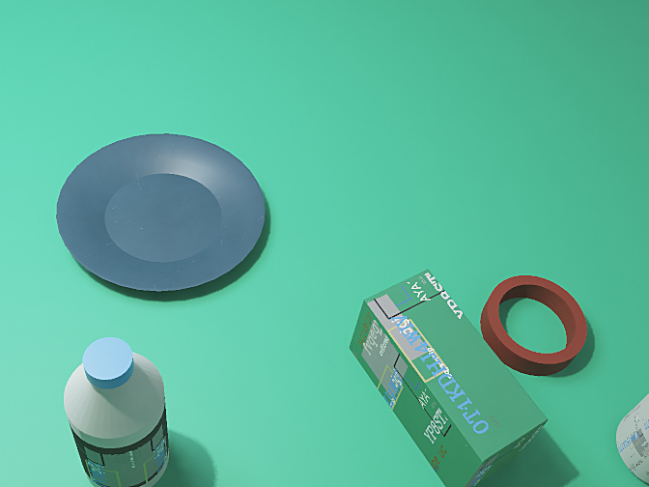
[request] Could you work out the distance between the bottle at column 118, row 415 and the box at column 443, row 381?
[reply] About 246 mm.
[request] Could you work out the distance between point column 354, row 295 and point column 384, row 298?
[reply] About 101 mm.
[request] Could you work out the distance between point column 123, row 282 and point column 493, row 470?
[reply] About 359 mm.
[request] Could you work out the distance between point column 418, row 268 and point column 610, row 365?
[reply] About 207 mm.
